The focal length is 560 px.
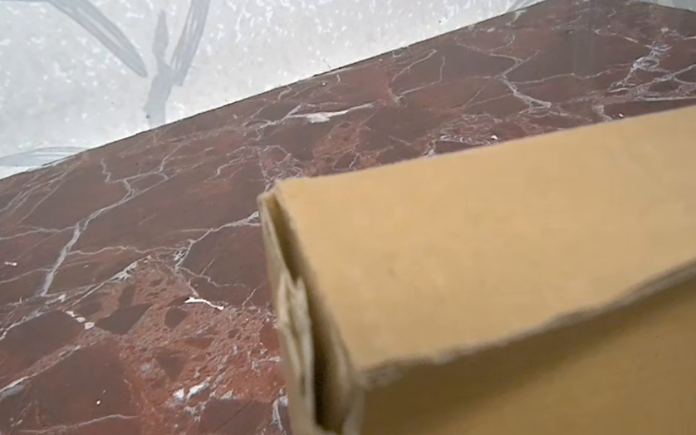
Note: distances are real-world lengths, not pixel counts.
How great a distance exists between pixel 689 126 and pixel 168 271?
1.054ft

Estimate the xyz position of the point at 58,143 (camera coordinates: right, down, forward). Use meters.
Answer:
(-0.297, -0.072, 0.561)

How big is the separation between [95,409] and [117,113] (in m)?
0.370

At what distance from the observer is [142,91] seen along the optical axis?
579 mm

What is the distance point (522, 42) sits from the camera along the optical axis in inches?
24.27

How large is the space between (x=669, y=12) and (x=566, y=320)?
697 millimetres

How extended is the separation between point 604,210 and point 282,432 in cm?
20.9

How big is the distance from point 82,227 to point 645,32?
57.5 centimetres

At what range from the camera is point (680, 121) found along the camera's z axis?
10.4 centimetres

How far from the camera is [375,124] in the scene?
50.2 cm

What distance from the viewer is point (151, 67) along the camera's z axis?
0.575 meters

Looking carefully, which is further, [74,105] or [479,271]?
[74,105]

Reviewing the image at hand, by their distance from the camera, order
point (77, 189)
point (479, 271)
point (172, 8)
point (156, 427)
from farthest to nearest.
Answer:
point (172, 8) > point (77, 189) > point (156, 427) > point (479, 271)

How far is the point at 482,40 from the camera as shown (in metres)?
0.639

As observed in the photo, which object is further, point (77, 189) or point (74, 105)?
point (74, 105)

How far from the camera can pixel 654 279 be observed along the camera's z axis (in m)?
0.070

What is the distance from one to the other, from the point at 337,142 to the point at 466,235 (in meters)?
0.413

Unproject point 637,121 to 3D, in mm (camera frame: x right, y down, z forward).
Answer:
(53, -17, 104)

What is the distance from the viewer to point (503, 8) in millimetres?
750

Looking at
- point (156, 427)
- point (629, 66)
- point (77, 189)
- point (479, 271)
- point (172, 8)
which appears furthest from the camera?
point (172, 8)

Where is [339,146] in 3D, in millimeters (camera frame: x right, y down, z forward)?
(-8, -57, 475)

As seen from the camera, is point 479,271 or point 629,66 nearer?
point 479,271

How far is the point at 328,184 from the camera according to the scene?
9.0 cm
